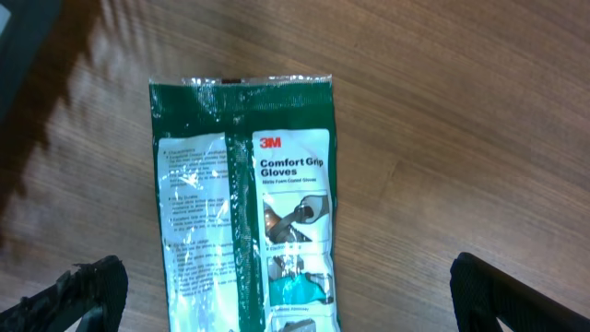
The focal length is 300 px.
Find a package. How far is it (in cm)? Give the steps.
Position in the image: (244, 130)
Endpoints: (158, 207), (336, 202)
Span in the image = sqrt((336 - 158)^2 + (207 - 202)^2) = 178 px
Real span ≈ 13.5 cm
Depth = focal length * real span / span in the image = 300 * 13.5 / 178 = 22.8 cm
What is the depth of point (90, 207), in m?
0.223
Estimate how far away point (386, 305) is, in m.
0.251
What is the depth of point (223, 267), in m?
0.223
